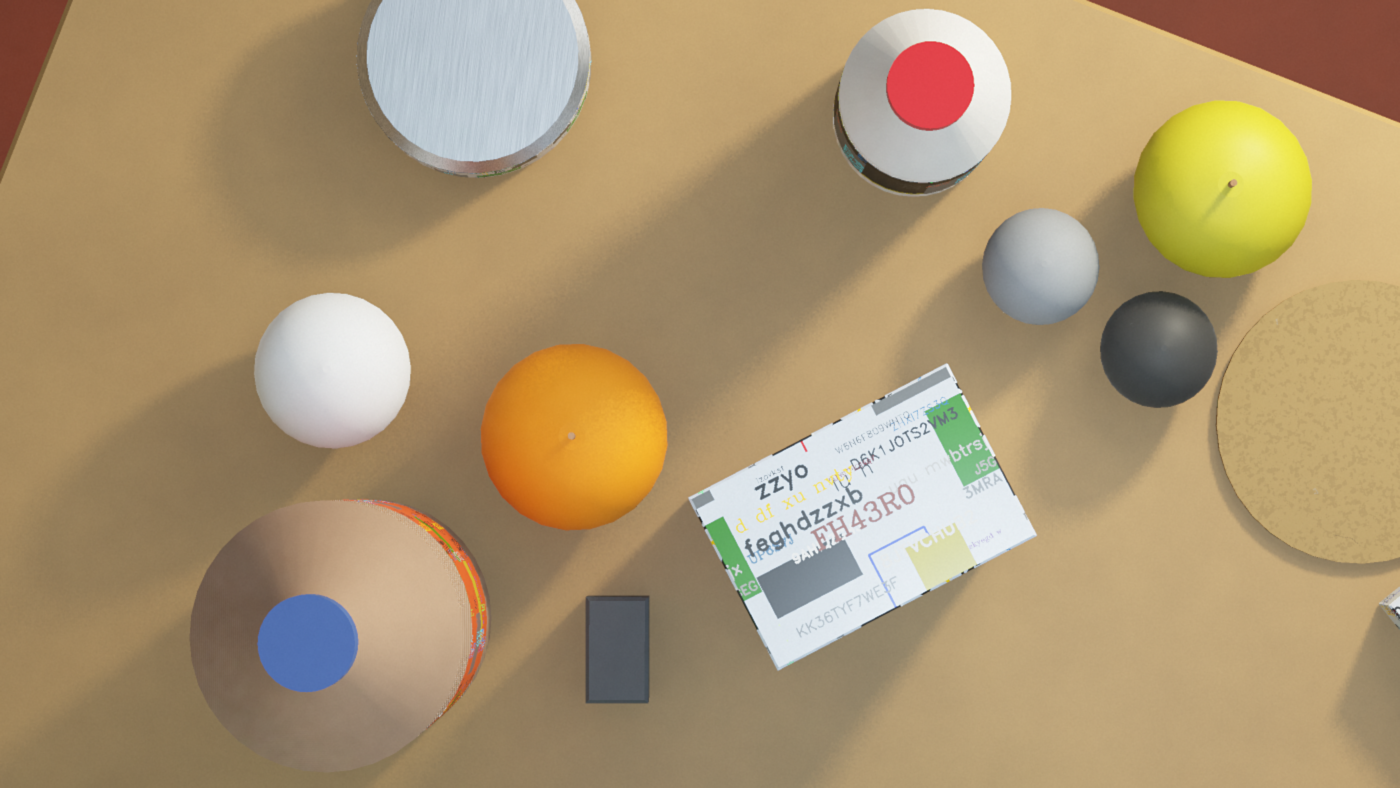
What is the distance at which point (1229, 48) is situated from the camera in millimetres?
2755

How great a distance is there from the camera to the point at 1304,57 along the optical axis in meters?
2.755

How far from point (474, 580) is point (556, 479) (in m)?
0.050

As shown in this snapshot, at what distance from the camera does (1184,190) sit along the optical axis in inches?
71.45

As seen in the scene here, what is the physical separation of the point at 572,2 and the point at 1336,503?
33.6 centimetres

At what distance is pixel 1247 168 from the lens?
5.946 feet

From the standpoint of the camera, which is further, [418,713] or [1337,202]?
[1337,202]

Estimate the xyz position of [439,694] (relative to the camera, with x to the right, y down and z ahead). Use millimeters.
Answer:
(-84, 97, 1631)

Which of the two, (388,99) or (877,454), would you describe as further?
(388,99)

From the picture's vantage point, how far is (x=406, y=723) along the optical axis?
1.625 meters

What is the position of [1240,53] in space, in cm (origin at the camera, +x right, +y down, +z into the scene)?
(29.5, -18.6, 275.5)

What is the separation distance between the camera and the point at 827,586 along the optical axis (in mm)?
1696

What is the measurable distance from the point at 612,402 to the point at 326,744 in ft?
0.787

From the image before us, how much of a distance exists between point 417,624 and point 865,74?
0.279 metres

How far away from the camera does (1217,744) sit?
1867 millimetres

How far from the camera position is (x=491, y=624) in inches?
73.55

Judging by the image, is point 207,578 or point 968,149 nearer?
point 207,578

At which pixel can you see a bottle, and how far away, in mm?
(921, 102), 1729 mm
